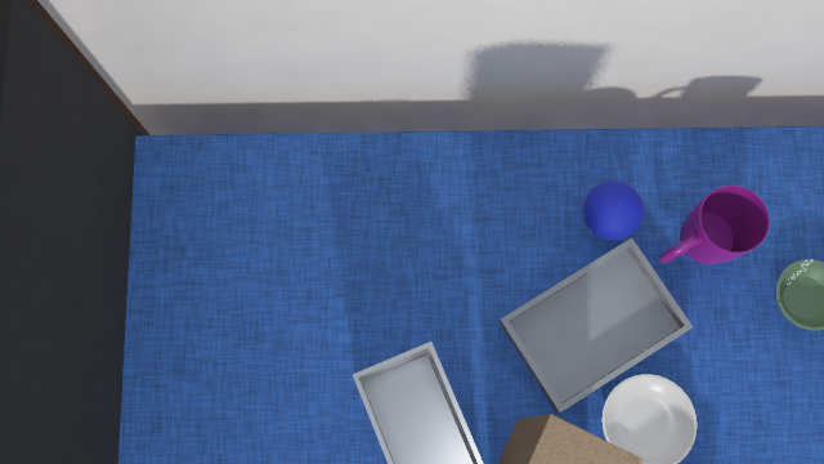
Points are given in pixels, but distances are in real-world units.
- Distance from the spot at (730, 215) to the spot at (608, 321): 18.6 centimetres
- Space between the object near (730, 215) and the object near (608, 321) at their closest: 1.2 centimetres
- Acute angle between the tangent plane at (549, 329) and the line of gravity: 90 degrees
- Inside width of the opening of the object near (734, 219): 7.1 centimetres
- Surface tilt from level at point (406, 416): 0 degrees
